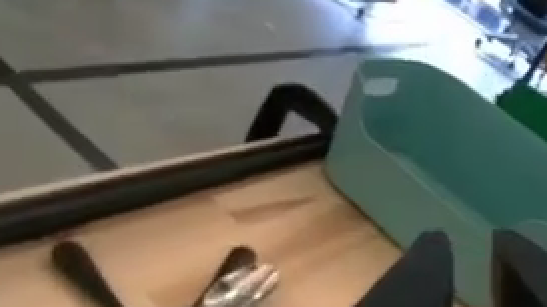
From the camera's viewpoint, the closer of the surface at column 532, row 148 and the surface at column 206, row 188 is the surface at column 206, row 188.
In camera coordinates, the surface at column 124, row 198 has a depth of 0.50 m.
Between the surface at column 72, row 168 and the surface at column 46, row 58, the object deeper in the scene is the surface at column 46, row 58.
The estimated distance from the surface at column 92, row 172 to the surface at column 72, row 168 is 0.05 m.
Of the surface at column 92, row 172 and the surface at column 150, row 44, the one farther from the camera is the surface at column 150, row 44.
